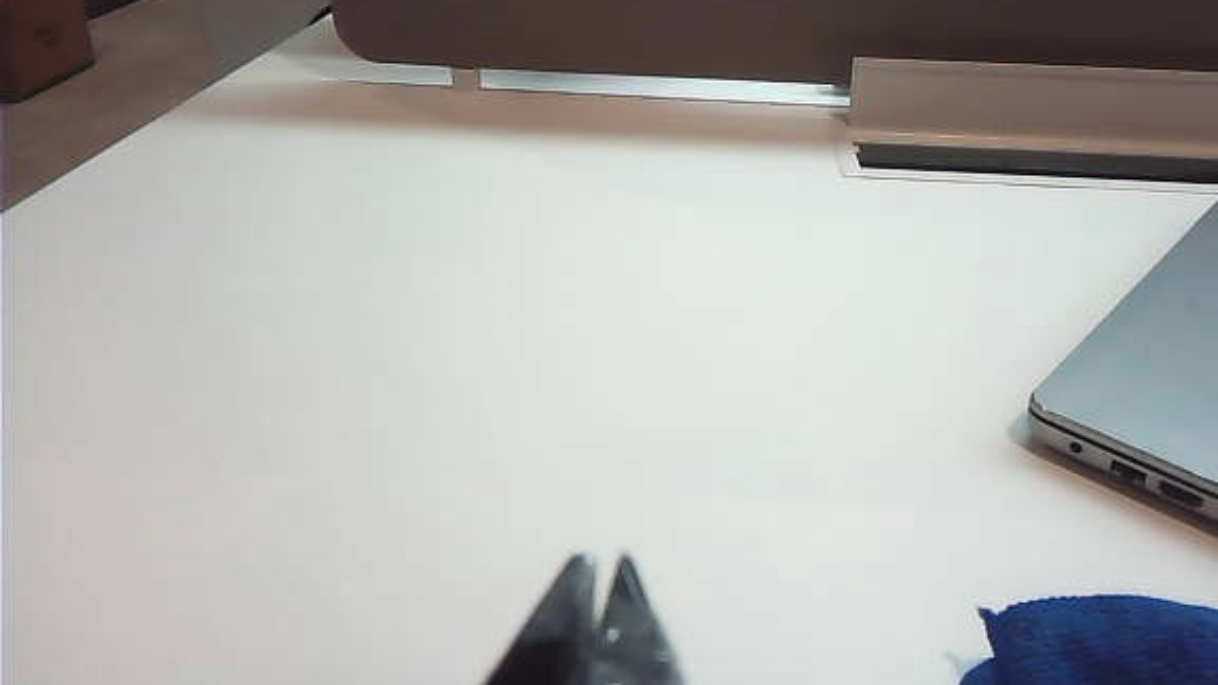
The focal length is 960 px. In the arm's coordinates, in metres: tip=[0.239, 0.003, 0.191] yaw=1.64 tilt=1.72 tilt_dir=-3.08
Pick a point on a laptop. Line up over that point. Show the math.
Laptop: pixel (1206, 396)
Where the gripper would land: below the picture
Gap right in the picture ≈ 0.224 m
Gap up in the picture ≈ 0.274 m
Picture right, in the arm's axes = (cos(yaw), sin(yaw)) = (cos(1.64), sin(1.64)) = (-0.069, 0.998)
Picture up, in the arm's axes = (-sin(yaw), cos(yaw)) = (-0.998, -0.069)
Move = gap right × picture right + gap up × picture up = 0.224 × (-0.069, 0.998) + 0.274 × (-0.998, -0.069) = (-0.289, 0.205) m
Target = tip + move = (0.239, 0.003) + (-0.289, 0.205) = (-0.050, 0.208) m
Distance to move = √((-0.289)² + 0.205²) = 0.354 m
Lined up before the move (within 0.02 m)? 0.354 ≥ 0.02, so no
